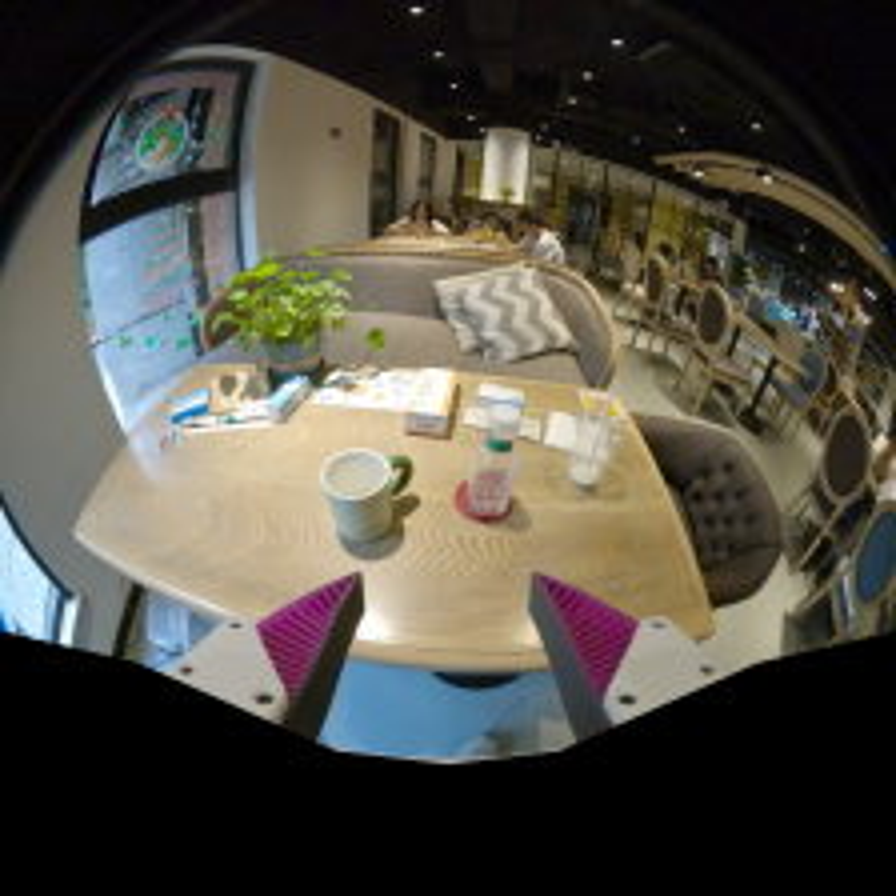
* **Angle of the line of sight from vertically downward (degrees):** 48
